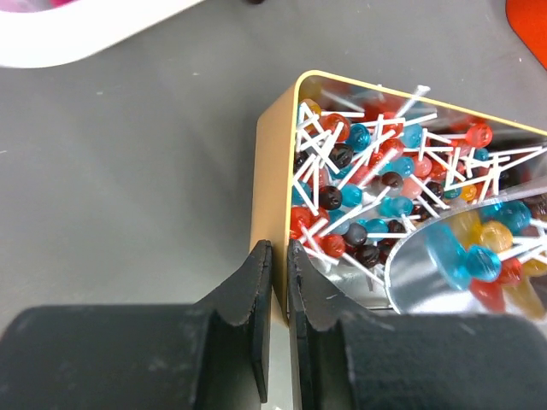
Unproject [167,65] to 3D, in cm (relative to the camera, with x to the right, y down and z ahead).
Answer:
(-6.6, -8.4, 19.8)

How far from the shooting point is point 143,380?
0.030 m

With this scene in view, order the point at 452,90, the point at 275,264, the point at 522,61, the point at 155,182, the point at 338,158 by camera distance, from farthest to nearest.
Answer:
the point at 522,61 > the point at 452,90 > the point at 155,182 > the point at 338,158 > the point at 275,264

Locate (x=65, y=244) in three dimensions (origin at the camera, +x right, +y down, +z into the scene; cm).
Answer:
(-12.0, 2.2, 18.6)

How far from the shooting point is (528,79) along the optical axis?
0.943ft

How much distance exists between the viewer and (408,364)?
30 millimetres

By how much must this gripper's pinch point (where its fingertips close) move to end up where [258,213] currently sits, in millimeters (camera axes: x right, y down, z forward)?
(-11, -15, 17)

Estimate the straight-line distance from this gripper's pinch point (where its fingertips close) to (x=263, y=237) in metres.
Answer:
0.011

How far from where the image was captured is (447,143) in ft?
0.666

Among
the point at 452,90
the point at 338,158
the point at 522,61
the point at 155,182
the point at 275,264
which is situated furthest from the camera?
the point at 522,61

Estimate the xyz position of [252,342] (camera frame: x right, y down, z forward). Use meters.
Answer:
(-0.006, 0.032, 0.079)

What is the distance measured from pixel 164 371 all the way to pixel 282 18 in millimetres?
232

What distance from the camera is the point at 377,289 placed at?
0.201m

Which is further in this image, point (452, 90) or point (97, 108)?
point (452, 90)

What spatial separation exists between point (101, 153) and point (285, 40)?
0.443 ft

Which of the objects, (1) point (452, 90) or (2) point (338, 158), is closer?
(2) point (338, 158)

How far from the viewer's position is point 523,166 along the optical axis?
217mm

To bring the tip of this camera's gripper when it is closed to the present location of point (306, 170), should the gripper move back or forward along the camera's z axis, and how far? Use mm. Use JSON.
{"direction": "forward", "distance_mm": 21}

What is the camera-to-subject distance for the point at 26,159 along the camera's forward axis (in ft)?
0.585

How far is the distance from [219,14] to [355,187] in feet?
0.446

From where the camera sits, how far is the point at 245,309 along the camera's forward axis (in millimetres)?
76

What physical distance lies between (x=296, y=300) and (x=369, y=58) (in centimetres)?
20.9

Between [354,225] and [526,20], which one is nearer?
[354,225]

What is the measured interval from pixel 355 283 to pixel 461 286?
5.7cm

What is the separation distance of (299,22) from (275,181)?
0.136 meters

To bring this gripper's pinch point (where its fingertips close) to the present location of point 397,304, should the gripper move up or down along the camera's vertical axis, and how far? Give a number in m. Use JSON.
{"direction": "down", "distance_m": 0.031}

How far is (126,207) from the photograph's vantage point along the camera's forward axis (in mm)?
195
